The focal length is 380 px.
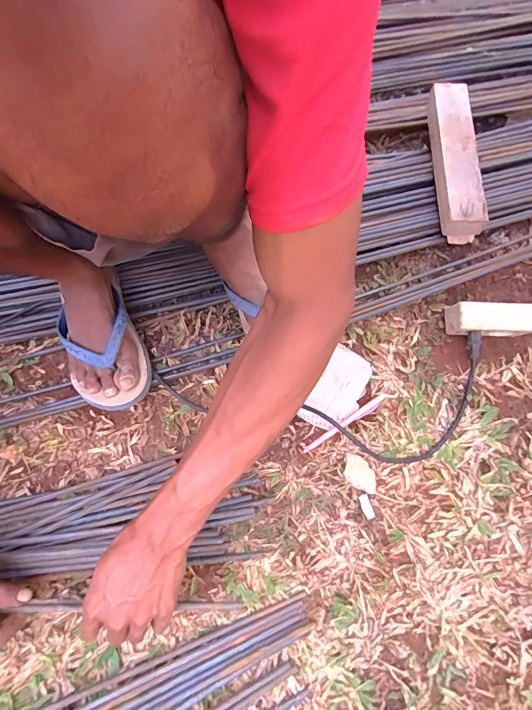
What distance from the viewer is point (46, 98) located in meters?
0.118

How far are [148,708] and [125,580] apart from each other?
193mm

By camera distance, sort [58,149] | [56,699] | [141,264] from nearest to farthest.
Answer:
[58,149]
[56,699]
[141,264]

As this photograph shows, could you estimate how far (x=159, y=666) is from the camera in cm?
44.2

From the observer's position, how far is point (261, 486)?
1.690 ft

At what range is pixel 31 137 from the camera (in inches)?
4.95

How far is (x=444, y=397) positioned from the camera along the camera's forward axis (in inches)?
21.59

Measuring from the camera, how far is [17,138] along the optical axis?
0.416 ft

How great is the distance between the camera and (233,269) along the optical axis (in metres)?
0.521

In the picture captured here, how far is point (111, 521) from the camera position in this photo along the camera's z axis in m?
0.479

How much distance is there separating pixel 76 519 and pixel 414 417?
0.464 metres

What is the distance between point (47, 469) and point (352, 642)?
1.473 ft

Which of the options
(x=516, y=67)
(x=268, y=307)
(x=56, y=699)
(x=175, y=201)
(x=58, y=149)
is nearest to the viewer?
(x=58, y=149)

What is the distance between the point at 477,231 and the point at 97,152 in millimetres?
594

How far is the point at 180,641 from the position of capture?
453 millimetres

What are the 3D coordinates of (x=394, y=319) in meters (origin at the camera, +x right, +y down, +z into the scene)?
(0.199, -0.055, 0.592)

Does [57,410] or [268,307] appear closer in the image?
[268,307]

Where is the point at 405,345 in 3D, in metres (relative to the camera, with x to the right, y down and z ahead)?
(0.211, -0.015, 0.578)

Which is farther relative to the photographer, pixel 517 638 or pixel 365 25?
pixel 517 638

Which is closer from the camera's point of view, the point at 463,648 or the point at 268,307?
the point at 268,307

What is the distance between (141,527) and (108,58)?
358mm

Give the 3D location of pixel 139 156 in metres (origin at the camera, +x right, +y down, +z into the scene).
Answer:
(-0.045, -0.071, 0.138)

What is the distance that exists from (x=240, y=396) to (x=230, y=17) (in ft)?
0.790
